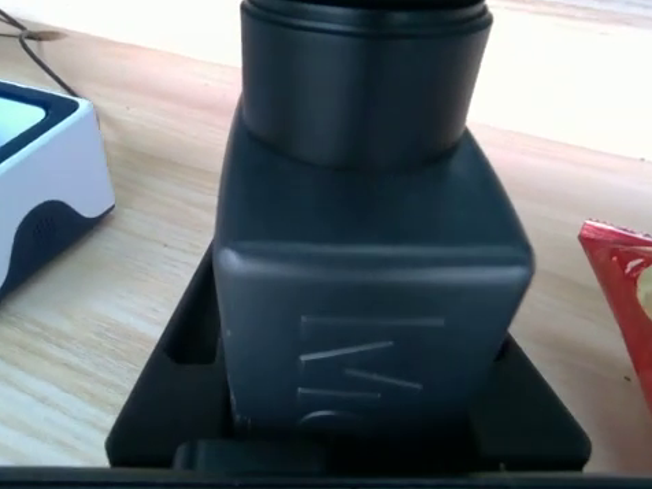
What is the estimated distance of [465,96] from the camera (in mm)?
64

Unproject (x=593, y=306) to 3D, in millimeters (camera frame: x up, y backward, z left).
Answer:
(-32, -244, -138)

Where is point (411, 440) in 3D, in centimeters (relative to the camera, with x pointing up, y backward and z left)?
(-3.2, -7.4, -1.4)

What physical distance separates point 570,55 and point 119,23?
1.461 feet

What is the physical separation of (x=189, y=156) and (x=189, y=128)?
44 mm

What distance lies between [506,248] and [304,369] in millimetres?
31

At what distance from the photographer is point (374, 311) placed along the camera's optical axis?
2.24 inches

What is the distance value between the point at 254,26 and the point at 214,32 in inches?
17.67

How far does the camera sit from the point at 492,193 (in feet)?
0.21

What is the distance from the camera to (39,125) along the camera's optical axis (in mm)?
199

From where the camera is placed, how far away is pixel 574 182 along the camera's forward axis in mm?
332

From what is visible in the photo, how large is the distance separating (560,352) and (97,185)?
24.5 cm

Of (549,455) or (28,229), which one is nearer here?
(549,455)

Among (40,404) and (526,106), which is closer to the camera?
(40,404)

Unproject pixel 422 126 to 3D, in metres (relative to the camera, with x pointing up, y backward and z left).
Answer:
(0.016, -0.062, -0.013)

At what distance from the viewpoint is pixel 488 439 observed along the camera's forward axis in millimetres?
70

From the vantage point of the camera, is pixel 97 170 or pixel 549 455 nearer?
pixel 549 455

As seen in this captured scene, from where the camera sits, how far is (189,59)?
458 millimetres

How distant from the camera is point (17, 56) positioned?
43.0 cm

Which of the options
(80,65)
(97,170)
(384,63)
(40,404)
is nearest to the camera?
(384,63)

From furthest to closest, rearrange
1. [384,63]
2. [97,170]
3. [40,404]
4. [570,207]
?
[570,207] > [97,170] > [40,404] > [384,63]

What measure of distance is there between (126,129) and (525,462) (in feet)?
1.14

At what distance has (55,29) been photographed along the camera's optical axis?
1.663 feet
